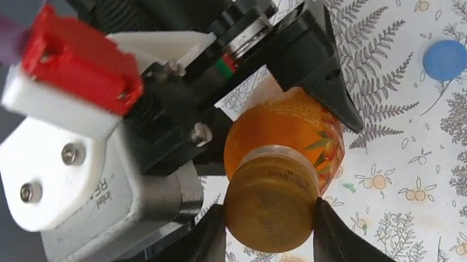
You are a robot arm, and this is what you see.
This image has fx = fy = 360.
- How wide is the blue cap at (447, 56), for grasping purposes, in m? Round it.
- 0.03 m
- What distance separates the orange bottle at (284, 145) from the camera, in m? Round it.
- 0.16 m
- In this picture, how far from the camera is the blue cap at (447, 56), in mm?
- 295 mm
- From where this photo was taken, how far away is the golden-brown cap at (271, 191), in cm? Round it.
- 14 cm
